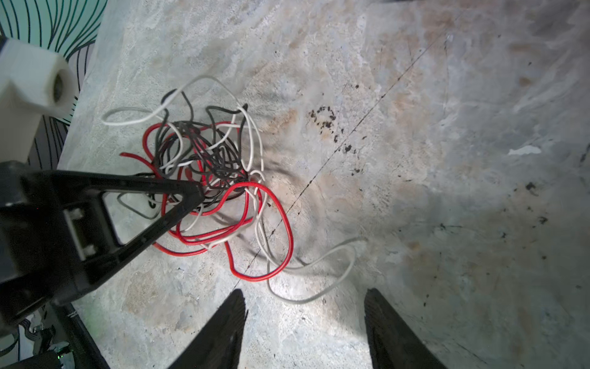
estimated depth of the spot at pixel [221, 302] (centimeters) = 17
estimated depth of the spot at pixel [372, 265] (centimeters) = 12
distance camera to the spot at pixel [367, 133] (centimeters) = 13
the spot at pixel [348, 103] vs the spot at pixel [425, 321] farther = spot at pixel [348, 103]
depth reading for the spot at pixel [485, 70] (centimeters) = 11
